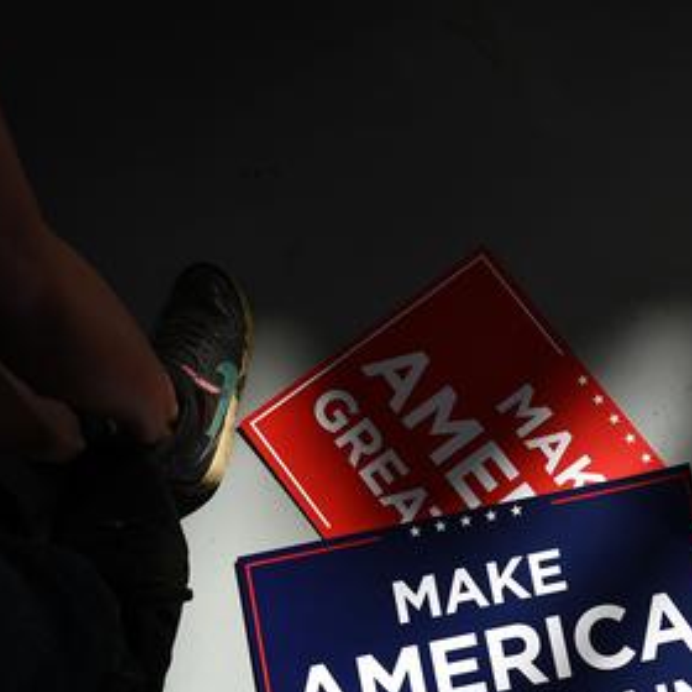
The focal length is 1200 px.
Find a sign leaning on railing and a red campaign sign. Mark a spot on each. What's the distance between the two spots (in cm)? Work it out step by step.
Sign leaning on railing: pixel (485, 651), depth ≈ 135.6 cm
Red campaign sign: pixel (455, 421), depth ≈ 143.1 cm
Difference in the image plane ≈ 26.4 cm
Depth difference = 143.1 - 135.6 = 7.5 cm
Total distance = sqrt(difference in the image plane^2 + depth difference^2) = sqrt(26.4^2 + 7.5^2) = 27.4 cm
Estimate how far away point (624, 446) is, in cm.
142.9
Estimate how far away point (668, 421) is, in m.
1.439
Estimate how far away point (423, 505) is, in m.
1.405
